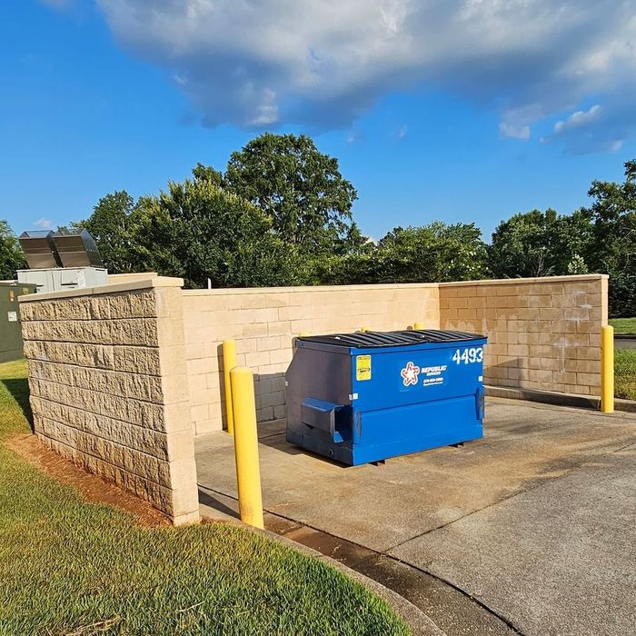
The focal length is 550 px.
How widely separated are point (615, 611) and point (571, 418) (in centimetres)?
530

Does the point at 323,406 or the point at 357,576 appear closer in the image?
the point at 357,576

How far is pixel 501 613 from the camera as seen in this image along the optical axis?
322 centimetres

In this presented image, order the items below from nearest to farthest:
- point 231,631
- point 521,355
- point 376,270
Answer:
1. point 231,631
2. point 521,355
3. point 376,270

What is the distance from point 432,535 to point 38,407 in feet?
16.1

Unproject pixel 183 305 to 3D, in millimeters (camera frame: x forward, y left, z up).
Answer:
(7820, 1902, 174)

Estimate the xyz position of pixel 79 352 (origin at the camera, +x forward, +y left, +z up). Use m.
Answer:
(5.45, 2.36, -0.35)

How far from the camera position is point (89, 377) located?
5305mm

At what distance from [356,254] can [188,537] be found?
2544 centimetres

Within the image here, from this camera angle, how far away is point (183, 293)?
788 cm

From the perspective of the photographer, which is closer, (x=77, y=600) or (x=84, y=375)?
(x=77, y=600)

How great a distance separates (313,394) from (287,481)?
1162 millimetres

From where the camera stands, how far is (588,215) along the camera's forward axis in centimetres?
3014

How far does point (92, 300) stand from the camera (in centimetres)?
506

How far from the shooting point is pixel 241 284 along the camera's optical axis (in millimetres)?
25703

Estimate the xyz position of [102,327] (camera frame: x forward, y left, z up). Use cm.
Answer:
(492, 193, -9)

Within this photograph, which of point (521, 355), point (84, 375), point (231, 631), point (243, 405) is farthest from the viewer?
point (521, 355)

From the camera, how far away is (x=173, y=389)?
4168 millimetres

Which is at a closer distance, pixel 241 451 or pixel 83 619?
pixel 83 619

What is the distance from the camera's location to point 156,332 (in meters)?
4.10

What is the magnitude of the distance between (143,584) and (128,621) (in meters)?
0.39

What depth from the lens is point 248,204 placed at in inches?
1083

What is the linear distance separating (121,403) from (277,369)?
4282 mm
